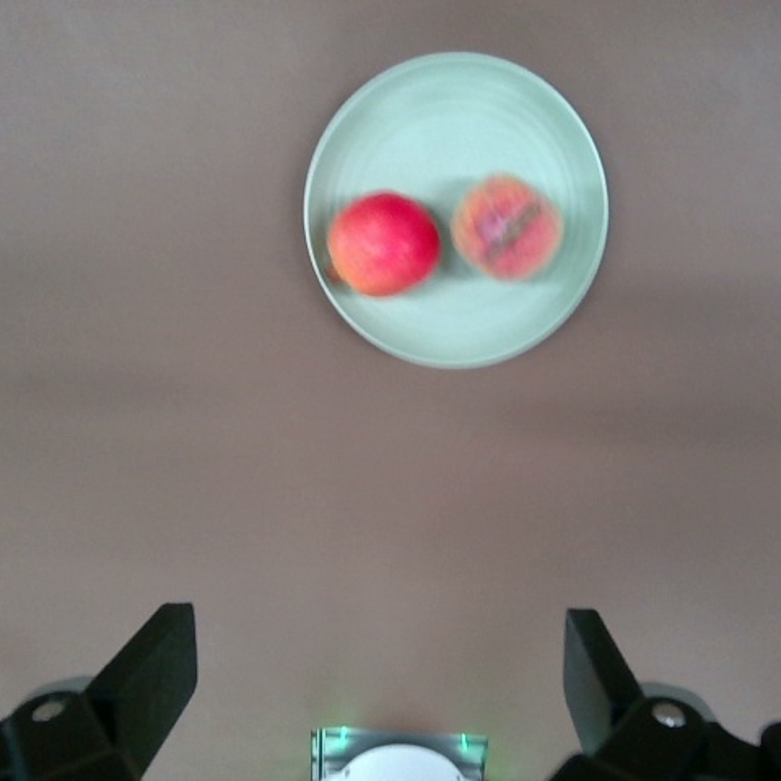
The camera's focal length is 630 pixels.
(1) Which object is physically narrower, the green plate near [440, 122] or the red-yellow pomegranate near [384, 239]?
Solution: The red-yellow pomegranate.
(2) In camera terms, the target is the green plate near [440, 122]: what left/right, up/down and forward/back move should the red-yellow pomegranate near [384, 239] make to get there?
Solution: 1.5 in to the right, 3.8 in up, 1.3 in forward.
